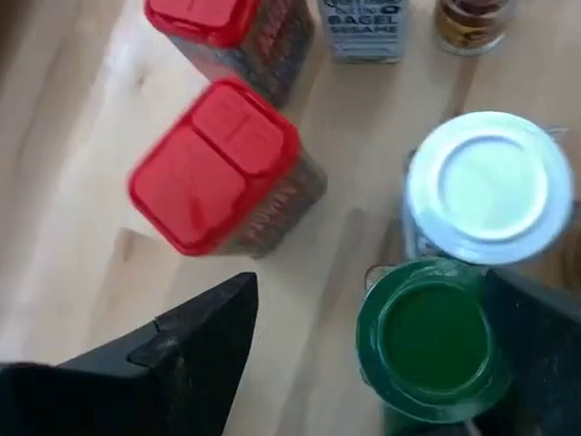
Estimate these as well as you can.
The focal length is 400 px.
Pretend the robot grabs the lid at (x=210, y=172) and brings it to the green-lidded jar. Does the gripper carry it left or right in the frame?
Right.
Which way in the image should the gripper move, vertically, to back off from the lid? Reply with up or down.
Down.
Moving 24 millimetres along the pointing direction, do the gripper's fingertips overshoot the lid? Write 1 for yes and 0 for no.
0
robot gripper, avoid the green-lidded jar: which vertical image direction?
Up.
